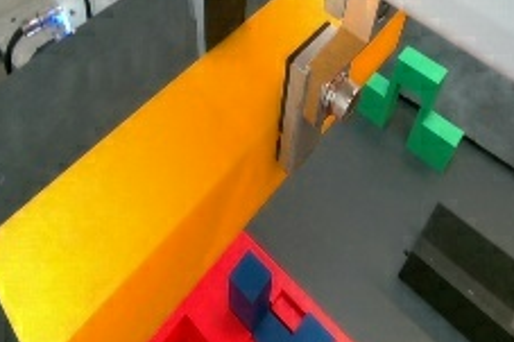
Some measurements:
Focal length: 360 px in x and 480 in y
shallower of the long yellow-orange rectangular bar located at (91, 266) and the blue square post located at (250, 281) = the long yellow-orange rectangular bar
the blue square post located at (250, 281) est. width = 3.9 centimetres
